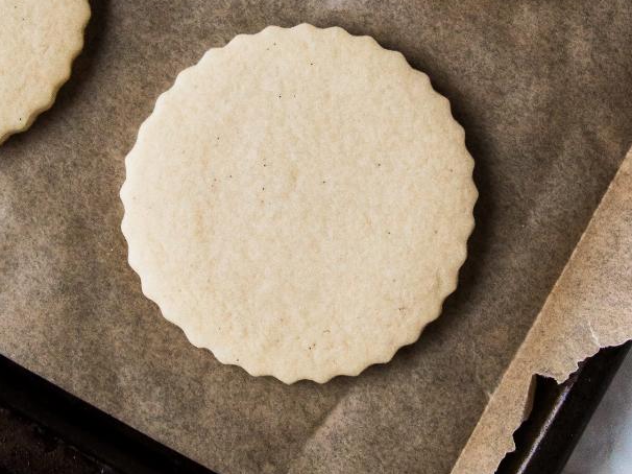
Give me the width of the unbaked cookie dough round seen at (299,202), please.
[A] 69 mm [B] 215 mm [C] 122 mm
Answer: [A]
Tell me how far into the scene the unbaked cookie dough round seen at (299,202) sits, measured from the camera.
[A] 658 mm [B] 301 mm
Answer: [B]
